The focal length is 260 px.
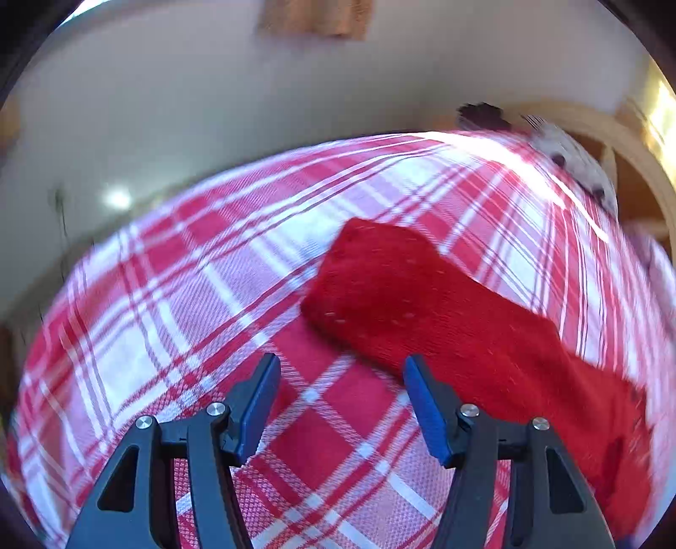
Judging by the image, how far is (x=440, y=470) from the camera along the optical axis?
118 mm

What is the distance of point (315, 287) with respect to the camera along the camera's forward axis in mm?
157

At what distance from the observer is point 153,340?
125mm

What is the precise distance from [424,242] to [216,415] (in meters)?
0.179

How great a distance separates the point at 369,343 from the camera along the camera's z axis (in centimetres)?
15.0

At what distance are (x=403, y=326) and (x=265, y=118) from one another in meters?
1.064

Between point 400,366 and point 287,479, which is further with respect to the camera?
point 400,366

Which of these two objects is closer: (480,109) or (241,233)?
(241,233)

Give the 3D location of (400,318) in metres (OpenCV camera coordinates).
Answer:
(0.038, 0.017, 0.159)

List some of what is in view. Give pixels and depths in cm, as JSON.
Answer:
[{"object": "pale wall", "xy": [253, 105], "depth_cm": 77.2}]

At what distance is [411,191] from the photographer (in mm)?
259

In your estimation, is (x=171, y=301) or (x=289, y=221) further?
(x=289, y=221)

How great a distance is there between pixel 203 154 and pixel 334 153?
807 mm

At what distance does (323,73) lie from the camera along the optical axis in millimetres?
814

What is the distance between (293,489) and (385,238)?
0.169 m

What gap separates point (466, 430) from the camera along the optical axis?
6.5cm

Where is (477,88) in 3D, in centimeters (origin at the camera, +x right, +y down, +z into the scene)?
(88.2, -130.7, 111.7)

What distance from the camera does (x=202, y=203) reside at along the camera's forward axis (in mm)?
207
